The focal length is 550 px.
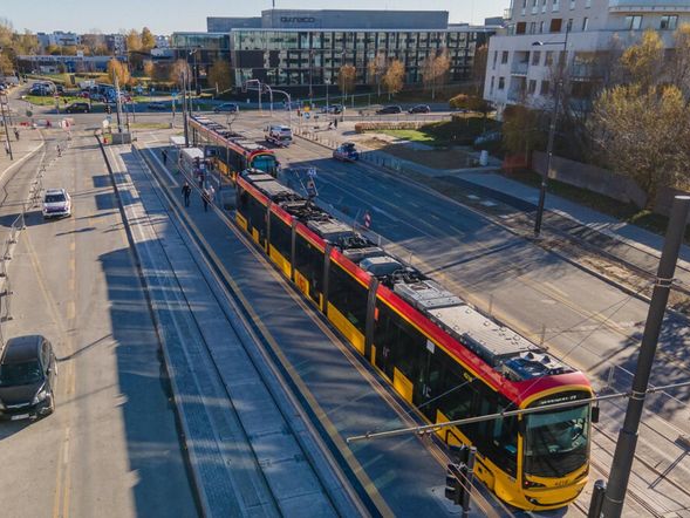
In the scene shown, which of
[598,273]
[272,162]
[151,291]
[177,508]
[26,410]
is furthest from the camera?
[272,162]

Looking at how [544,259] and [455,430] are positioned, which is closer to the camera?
[455,430]

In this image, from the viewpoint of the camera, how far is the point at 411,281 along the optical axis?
1641 centimetres

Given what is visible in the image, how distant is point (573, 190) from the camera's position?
4192 centimetres

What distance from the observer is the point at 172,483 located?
1266 centimetres

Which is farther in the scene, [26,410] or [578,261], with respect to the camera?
[578,261]

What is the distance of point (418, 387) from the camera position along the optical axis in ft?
47.0

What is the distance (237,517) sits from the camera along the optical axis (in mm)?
11606

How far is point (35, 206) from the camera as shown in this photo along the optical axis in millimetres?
36464

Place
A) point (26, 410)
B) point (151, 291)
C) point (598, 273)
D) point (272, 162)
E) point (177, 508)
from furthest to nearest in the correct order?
point (272, 162), point (598, 273), point (151, 291), point (26, 410), point (177, 508)

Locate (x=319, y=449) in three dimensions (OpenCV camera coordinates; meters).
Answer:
(-0.64, 4.77, 13.81)

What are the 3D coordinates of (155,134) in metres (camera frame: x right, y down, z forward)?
(-24.11, -15.86, 70.36)

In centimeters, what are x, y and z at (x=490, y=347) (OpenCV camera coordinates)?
(327, 199, 1236)

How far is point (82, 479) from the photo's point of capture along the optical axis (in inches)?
503

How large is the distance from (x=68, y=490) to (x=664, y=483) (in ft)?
45.7

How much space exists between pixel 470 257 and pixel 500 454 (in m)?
18.2

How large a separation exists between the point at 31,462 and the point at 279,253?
43.6 feet

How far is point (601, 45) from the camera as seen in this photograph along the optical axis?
46.0 m

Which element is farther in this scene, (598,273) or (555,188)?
(555,188)

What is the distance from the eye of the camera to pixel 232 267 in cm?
2561

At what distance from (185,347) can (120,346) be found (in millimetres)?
2283

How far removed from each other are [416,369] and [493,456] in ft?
11.0

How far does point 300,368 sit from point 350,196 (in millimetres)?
24437
